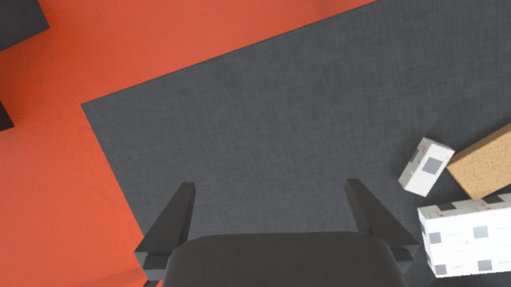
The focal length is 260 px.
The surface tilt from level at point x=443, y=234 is 0 degrees.
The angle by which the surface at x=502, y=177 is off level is 0 degrees.
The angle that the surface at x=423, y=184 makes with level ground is 0 degrees.
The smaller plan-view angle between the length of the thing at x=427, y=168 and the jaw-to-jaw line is 72 degrees.
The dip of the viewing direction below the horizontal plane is 68 degrees.
